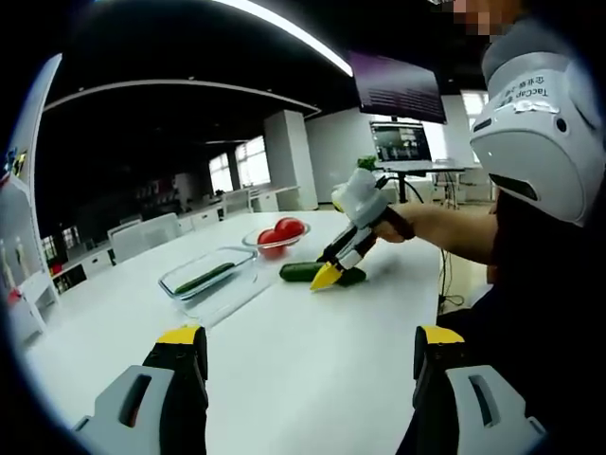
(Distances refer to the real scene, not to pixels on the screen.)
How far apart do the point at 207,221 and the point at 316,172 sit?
10.932 feet

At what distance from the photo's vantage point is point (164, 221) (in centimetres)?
95.8

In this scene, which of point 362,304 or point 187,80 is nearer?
point 362,304

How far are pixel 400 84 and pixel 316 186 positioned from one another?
4.505 metres

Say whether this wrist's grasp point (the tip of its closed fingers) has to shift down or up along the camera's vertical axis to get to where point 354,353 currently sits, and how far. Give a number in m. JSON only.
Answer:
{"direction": "down", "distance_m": 0.086}

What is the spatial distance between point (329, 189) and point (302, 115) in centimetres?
203.5

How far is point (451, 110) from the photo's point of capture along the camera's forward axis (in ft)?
9.388

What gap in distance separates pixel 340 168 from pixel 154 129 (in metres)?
4.363

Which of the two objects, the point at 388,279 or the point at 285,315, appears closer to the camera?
the point at 285,315

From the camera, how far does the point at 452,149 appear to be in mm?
3141

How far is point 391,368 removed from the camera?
152 mm

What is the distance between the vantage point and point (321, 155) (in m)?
4.855

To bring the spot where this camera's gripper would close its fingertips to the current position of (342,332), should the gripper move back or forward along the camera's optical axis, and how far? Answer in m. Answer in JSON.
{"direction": "forward", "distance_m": 0.098}

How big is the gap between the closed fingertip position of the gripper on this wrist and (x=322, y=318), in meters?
0.150

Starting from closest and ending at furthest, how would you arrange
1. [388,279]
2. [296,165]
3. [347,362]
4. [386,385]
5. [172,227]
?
1. [386,385]
2. [347,362]
3. [388,279]
4. [172,227]
5. [296,165]

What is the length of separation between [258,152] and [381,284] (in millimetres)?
4974

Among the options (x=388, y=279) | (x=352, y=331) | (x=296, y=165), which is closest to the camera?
(x=352, y=331)

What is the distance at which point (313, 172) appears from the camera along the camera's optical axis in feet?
16.766

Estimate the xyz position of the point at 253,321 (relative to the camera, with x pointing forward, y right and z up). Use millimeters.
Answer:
(265, -83, -137)

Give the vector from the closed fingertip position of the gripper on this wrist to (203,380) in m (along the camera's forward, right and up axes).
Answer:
(-0.058, -0.049, -0.024)

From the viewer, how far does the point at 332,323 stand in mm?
240

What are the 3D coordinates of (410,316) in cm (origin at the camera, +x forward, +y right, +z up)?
(21.7, 13.2, -11.2)

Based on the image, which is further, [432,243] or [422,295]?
[432,243]

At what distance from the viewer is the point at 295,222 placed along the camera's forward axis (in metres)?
0.458

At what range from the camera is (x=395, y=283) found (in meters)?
0.295

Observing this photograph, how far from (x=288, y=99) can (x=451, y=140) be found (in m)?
3.533

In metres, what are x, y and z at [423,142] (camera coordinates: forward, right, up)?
(0.870, 0.618, 0.466)
